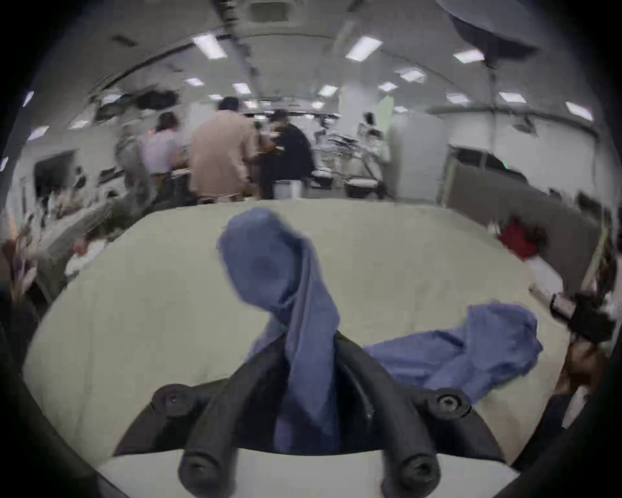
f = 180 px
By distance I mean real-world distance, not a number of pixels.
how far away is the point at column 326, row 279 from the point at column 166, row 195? 155.3 centimeters.
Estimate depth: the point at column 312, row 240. 55.3 centimeters.
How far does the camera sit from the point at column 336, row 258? 46.7 centimeters.
